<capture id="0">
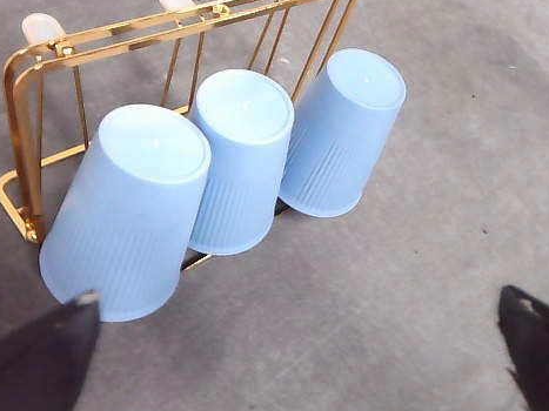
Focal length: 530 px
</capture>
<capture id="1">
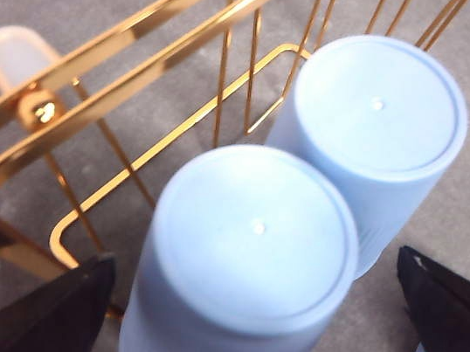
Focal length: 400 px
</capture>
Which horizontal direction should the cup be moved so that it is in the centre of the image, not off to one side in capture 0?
right
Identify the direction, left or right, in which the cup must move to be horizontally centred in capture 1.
left
